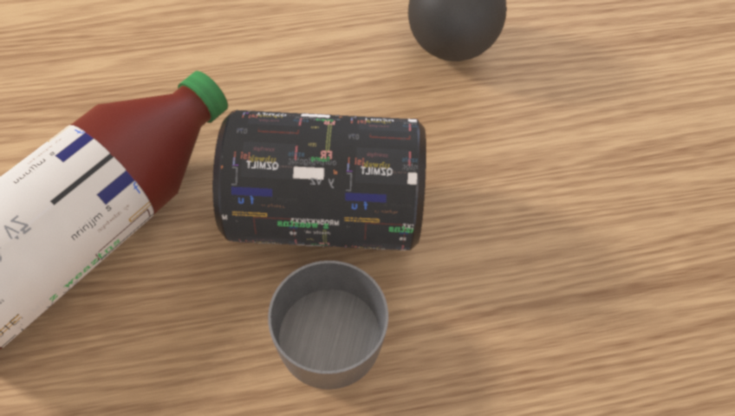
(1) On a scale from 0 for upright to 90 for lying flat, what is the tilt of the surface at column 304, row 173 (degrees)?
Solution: 62
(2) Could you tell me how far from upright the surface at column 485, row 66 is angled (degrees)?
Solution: 90
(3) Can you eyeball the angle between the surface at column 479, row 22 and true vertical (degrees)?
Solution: 27
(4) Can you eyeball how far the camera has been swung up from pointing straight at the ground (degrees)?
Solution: 31
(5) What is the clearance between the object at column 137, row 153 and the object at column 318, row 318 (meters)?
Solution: 0.09
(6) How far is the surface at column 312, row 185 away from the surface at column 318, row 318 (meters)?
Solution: 0.08
